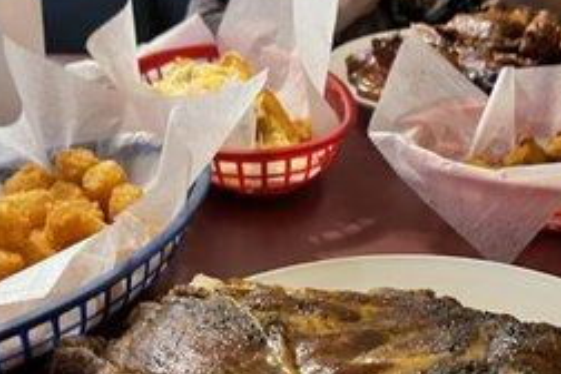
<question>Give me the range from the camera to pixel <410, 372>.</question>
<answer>About 22.9 in.</answer>
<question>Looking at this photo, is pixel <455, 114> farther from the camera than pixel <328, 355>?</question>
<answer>Yes.</answer>
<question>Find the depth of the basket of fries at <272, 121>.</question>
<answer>About 33.4 in.</answer>
